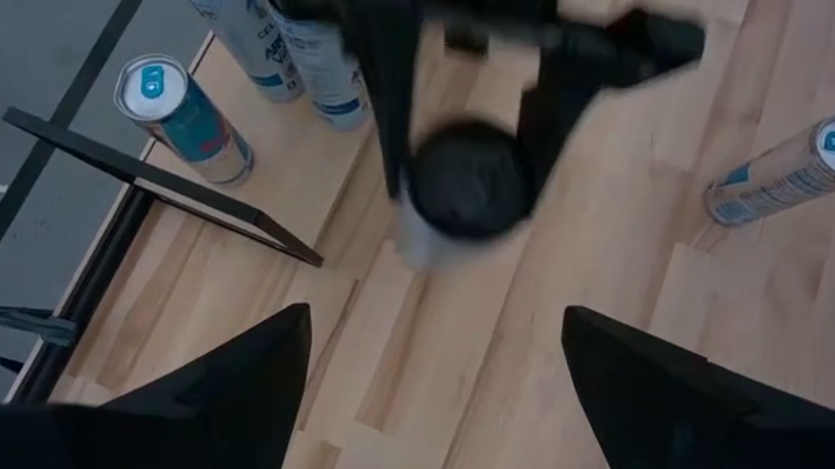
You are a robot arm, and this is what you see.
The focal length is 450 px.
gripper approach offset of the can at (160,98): 9 in.
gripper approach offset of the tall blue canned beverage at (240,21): 11 in.
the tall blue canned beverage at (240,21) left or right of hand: Left.
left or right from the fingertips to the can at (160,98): Left.
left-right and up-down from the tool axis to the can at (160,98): 7 in left / 2 in up.
